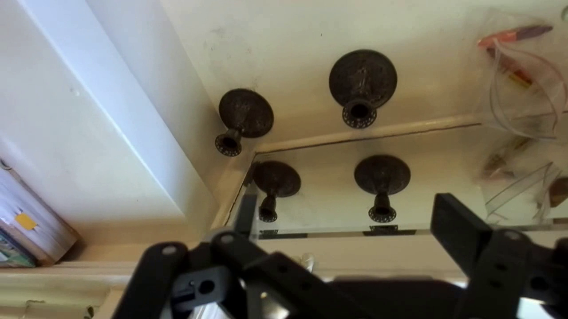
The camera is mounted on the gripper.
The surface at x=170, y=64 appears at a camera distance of 45 centimeters.
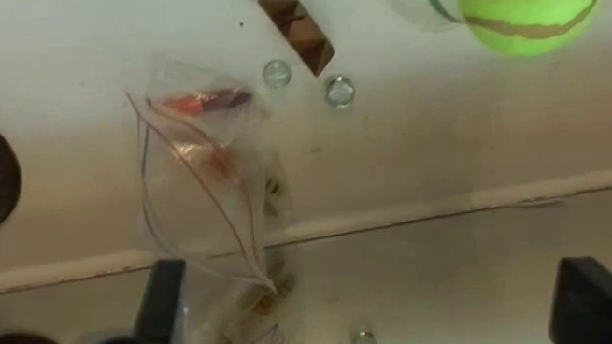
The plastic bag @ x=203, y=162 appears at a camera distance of 43 centimeters.
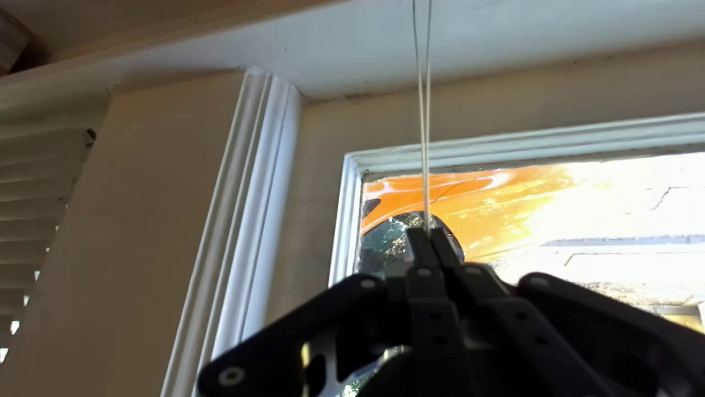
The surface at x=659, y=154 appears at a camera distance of 24 centimeters.
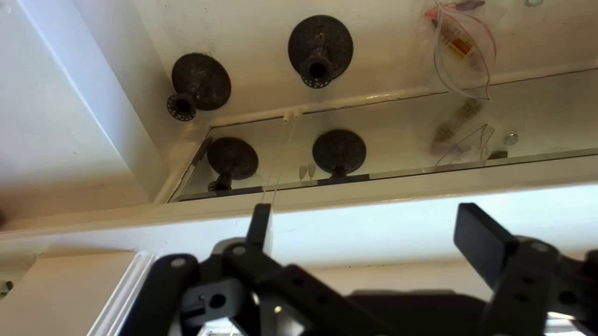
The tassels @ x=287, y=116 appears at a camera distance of 56 centimeters.
